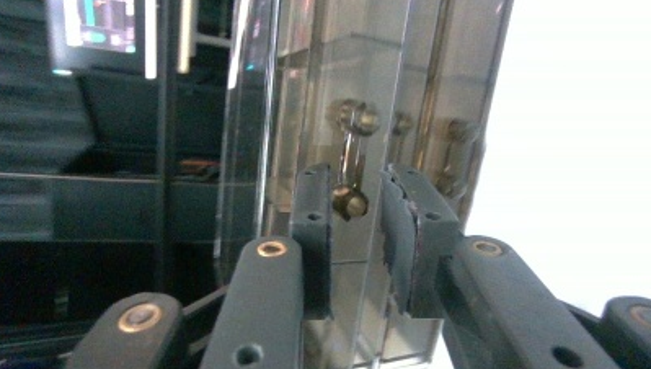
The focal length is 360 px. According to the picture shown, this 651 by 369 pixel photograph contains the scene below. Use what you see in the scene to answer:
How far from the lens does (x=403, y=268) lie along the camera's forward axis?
0.276 feet

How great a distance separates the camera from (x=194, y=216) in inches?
47.68

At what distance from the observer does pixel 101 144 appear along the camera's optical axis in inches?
62.62

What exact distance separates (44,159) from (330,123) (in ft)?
6.73

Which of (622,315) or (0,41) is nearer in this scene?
(622,315)

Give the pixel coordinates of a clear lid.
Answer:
(338, 66)

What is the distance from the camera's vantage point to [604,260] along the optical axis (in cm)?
12.1

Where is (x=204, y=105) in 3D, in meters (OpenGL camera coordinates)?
(-0.546, 0.358, -1.595)

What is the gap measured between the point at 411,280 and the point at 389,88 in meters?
0.08

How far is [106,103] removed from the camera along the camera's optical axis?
1.55 meters

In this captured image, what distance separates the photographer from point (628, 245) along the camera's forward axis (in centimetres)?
11.4

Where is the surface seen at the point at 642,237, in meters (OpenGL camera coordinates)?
(0.100, -0.017, -0.111)

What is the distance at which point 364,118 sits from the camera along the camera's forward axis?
12.8 centimetres

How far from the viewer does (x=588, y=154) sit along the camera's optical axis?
12.6cm

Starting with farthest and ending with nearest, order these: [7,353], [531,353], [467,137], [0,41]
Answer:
[0,41] → [7,353] → [467,137] → [531,353]

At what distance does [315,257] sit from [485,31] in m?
0.13

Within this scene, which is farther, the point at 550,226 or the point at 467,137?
the point at 467,137

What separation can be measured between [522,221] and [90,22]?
1.79 metres
